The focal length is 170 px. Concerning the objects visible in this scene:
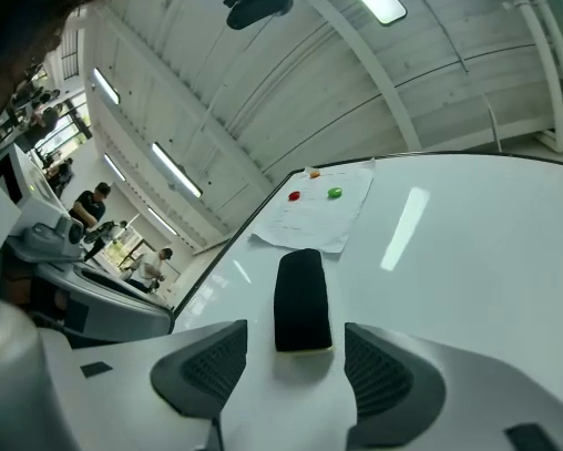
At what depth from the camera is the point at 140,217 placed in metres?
5.059

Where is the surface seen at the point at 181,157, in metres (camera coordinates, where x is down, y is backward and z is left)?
(-1.252, -2.763, 1.842)

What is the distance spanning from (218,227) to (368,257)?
381.8 centimetres

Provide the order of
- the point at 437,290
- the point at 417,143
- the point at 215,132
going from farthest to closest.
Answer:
the point at 215,132 → the point at 417,143 → the point at 437,290

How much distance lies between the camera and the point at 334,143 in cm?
150.8

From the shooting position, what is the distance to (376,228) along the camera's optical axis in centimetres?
21.3

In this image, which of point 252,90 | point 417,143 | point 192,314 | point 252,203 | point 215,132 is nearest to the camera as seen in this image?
point 192,314

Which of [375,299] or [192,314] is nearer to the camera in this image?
[375,299]

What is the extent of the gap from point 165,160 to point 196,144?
1.916 ft

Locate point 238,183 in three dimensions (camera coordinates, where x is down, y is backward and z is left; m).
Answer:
(-0.657, -2.559, 0.666)

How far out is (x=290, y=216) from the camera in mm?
335

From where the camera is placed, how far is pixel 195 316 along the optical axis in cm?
24.0

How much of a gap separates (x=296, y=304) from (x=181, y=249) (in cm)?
623.5

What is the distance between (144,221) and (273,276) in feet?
22.751

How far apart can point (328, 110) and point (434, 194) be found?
59.34 inches

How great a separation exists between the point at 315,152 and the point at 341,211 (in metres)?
1.595

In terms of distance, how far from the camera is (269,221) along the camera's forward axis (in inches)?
14.12

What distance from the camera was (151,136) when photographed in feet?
8.943

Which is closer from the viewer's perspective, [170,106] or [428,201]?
[428,201]

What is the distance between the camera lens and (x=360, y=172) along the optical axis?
14.34 inches

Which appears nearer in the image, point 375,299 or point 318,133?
point 375,299

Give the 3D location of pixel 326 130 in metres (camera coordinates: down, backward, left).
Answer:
(-0.917, -1.461, -0.416)

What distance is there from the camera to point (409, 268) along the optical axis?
147mm
